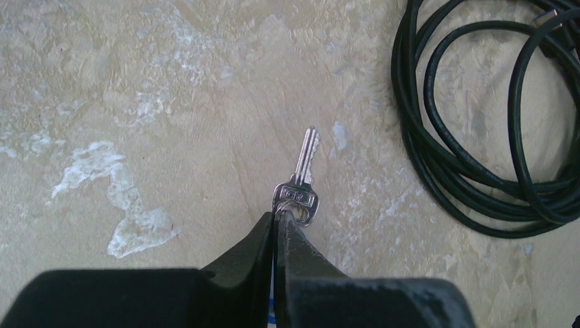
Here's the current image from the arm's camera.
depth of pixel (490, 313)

18.3 centimetres.

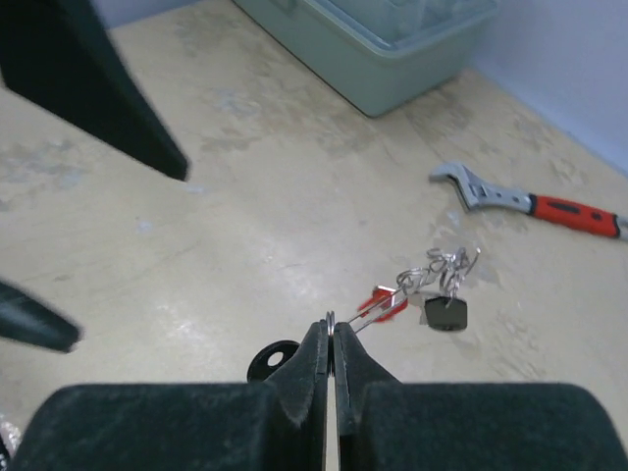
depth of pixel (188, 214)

46.7 centimetres.

